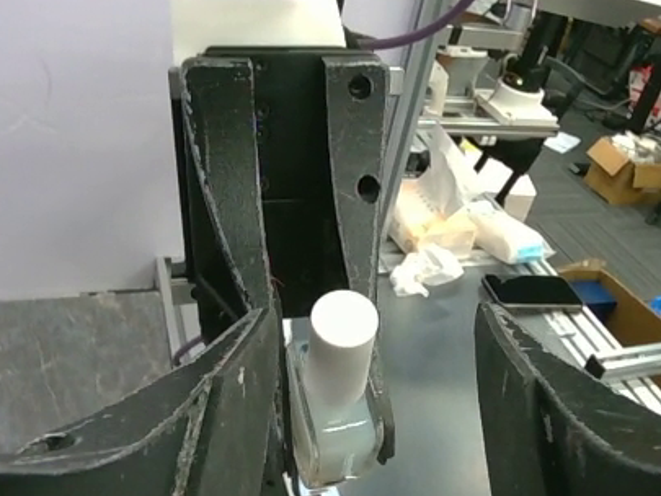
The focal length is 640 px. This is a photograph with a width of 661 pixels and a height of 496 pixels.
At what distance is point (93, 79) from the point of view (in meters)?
0.69

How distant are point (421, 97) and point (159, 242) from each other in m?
0.38

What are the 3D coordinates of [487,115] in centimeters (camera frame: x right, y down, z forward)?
(35.9, -30.4, 143.6)

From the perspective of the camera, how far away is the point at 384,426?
0.17m

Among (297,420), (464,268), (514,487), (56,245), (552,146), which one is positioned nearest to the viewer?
(514,487)

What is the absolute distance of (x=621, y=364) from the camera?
79.4 centimetres

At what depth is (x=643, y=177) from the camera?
302.2 centimetres

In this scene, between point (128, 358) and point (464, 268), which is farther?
point (464, 268)

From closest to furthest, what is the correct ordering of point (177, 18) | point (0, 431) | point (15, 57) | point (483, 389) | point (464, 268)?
point (483, 389)
point (177, 18)
point (0, 431)
point (15, 57)
point (464, 268)

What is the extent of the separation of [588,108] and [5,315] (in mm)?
4044

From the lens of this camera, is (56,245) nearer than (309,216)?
No

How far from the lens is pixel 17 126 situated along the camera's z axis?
692 millimetres

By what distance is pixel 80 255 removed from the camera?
2.634ft

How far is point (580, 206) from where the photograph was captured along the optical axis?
3.00 metres

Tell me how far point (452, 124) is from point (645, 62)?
3.41 metres

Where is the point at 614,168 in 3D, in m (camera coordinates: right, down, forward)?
(1.407, -0.392, 3.056)

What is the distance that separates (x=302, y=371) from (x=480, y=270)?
82.7cm

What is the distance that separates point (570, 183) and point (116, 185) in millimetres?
2845

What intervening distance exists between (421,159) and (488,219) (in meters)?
0.16

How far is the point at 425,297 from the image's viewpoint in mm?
881

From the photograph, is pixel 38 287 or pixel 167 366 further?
pixel 38 287

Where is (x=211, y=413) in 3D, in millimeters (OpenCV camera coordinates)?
(-17, 24, 93)

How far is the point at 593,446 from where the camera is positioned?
69 millimetres
